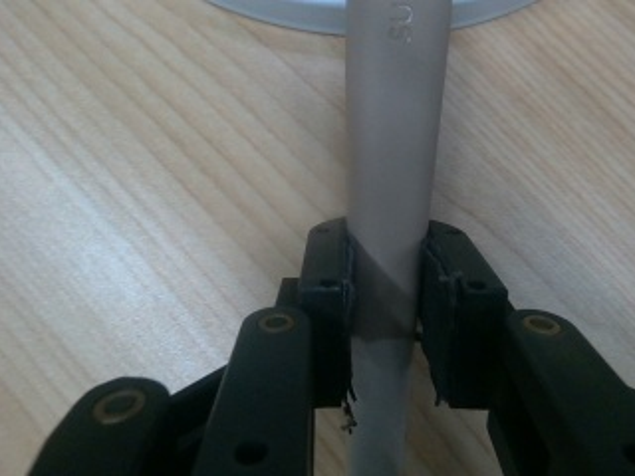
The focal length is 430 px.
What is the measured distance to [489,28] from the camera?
11.9 cm

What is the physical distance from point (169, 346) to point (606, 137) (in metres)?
0.129

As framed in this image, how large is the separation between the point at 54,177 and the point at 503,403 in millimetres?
118

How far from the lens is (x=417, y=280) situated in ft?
0.289

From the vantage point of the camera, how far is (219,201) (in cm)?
11.4

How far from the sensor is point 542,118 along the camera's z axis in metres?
0.116

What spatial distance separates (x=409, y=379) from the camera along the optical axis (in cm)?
9.0

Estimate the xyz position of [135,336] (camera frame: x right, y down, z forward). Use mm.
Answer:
(-45, 25, 111)

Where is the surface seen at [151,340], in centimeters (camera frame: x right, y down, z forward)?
(-4.1, 2.6, 11.1)

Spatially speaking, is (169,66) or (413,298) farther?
(169,66)

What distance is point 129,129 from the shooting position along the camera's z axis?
11.7cm

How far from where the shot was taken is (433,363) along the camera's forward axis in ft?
0.269

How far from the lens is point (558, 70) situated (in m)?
0.117

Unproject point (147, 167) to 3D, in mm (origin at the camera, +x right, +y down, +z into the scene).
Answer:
(-44, -19, 116)

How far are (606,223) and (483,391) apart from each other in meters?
0.068

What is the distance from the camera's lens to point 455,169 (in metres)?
0.114

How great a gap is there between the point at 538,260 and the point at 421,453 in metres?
0.058

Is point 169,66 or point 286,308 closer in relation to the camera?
point 286,308

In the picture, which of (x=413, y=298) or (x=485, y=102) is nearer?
(x=413, y=298)
